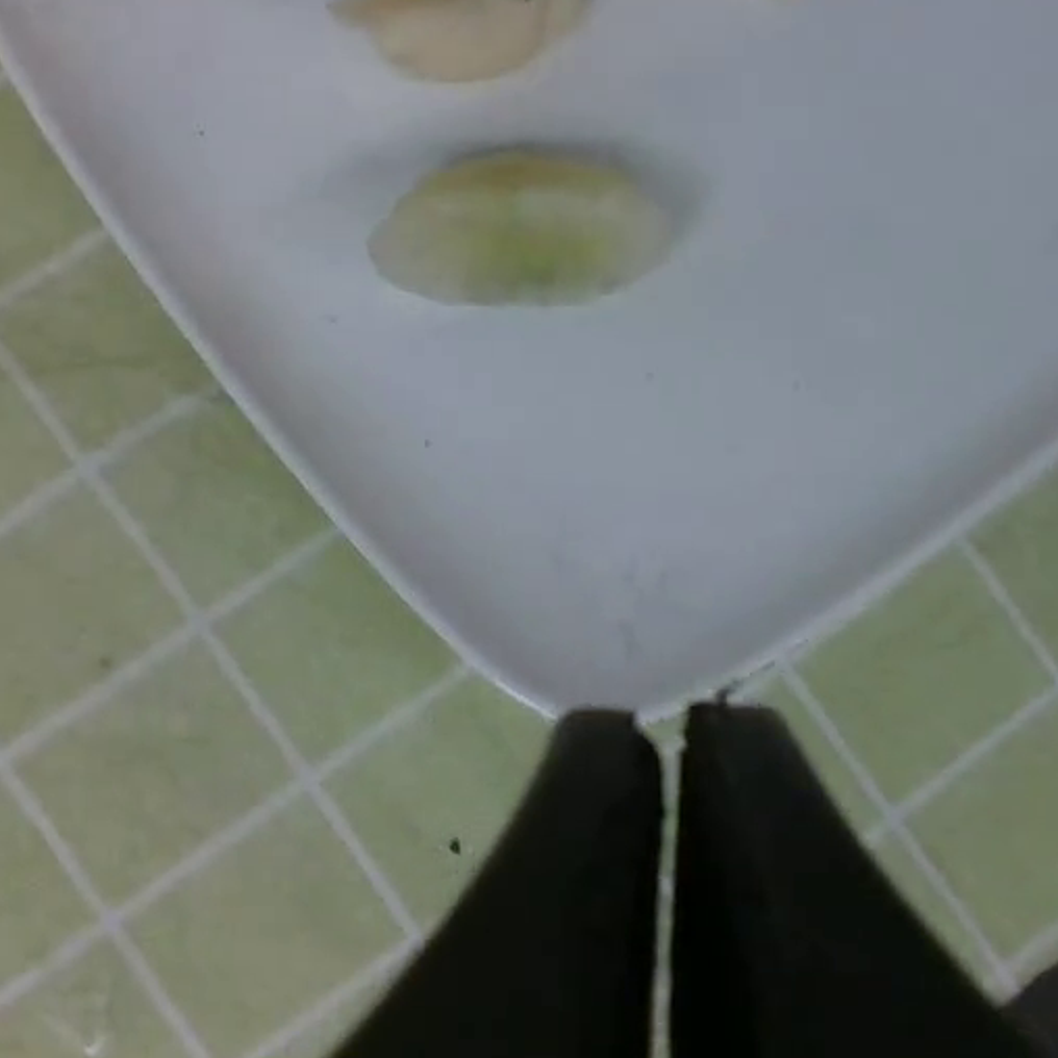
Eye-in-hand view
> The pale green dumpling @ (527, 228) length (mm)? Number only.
62
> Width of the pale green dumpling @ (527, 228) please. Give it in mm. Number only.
31
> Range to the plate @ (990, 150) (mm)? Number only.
411
